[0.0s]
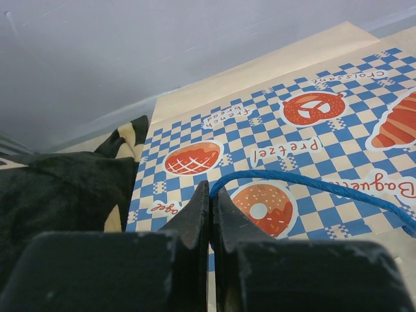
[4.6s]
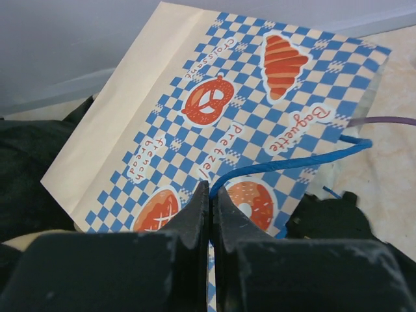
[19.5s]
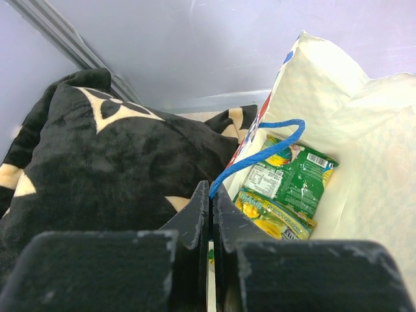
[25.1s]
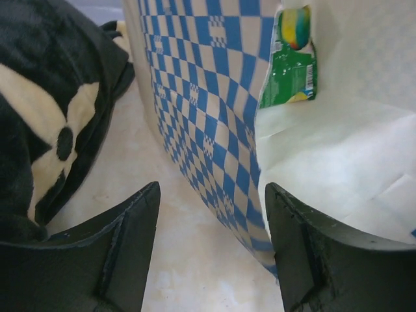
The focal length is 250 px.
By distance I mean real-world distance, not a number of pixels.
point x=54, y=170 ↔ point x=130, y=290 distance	7.1 inches
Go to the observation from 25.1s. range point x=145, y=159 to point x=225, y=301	7.2 inches
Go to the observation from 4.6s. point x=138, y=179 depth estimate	9.4 inches
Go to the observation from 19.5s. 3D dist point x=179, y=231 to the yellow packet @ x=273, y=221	14.8 inches
